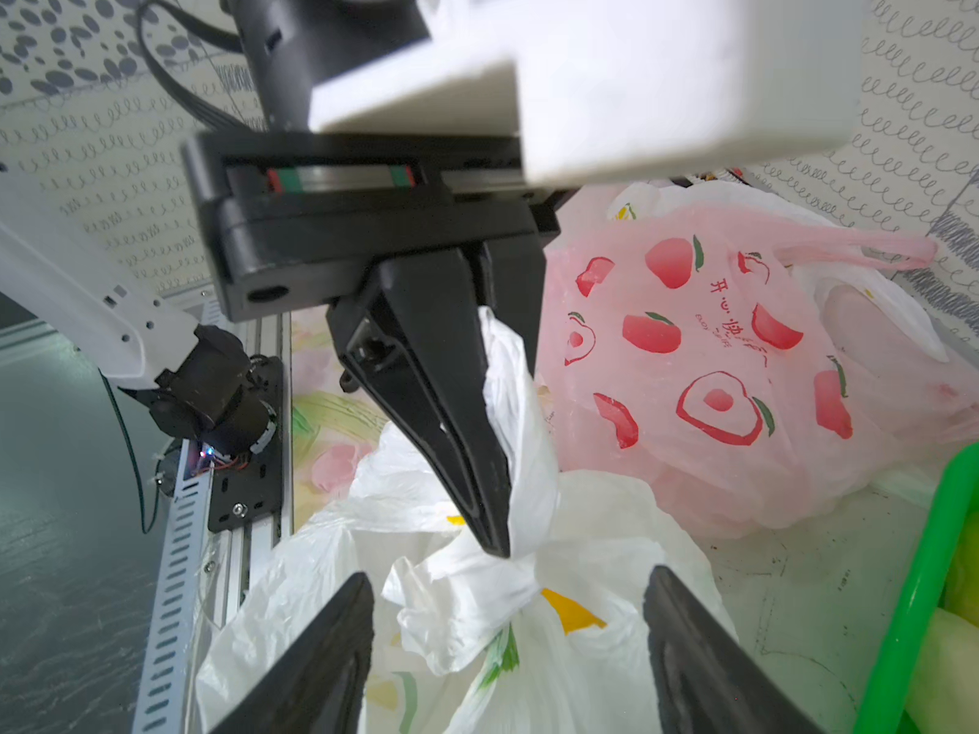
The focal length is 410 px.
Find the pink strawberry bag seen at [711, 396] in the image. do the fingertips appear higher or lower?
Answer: Lower
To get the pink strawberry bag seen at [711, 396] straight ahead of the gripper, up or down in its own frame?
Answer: Down
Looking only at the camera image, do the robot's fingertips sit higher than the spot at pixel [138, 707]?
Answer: Yes
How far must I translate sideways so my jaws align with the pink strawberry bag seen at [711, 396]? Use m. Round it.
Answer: Right: 0.17 metres
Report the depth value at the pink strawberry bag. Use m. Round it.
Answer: 0.34 metres
